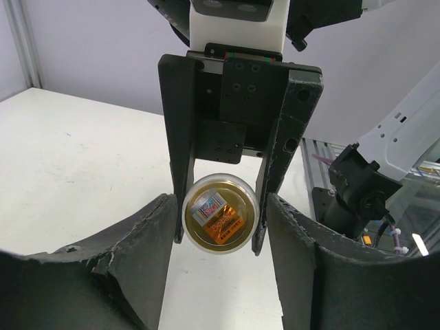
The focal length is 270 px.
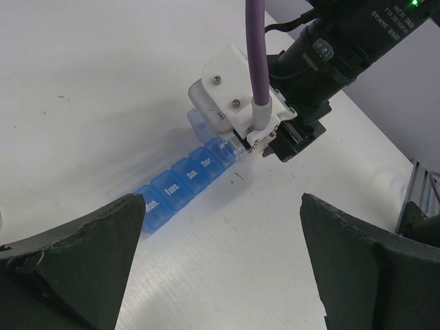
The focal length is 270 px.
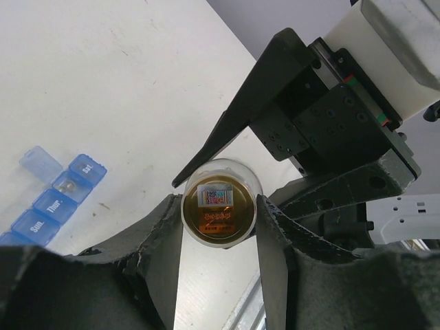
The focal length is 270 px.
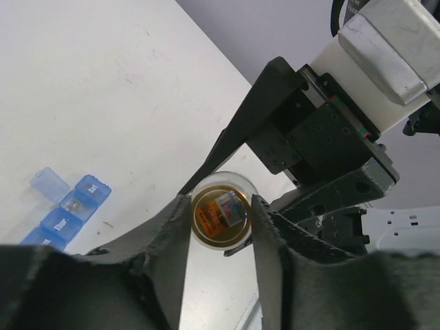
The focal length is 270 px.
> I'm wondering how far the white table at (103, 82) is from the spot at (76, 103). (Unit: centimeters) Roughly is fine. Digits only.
7
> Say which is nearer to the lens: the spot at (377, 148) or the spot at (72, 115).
spot at (377, 148)
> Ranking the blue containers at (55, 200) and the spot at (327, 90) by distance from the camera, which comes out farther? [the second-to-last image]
blue containers at (55, 200)
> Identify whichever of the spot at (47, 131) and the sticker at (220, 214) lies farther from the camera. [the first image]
spot at (47, 131)
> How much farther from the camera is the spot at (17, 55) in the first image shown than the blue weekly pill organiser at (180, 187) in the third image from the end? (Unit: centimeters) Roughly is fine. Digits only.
40
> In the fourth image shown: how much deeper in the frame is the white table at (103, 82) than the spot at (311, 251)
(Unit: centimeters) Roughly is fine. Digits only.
38
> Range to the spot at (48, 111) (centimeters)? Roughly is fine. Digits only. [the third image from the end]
26
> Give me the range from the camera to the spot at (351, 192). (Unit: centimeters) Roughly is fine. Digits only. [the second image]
45
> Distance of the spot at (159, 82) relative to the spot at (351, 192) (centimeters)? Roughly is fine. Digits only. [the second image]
35
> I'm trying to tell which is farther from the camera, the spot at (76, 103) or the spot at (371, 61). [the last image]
spot at (76, 103)
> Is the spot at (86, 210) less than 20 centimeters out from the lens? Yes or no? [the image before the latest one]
No
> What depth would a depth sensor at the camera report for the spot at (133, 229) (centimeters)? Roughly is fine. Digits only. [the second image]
13
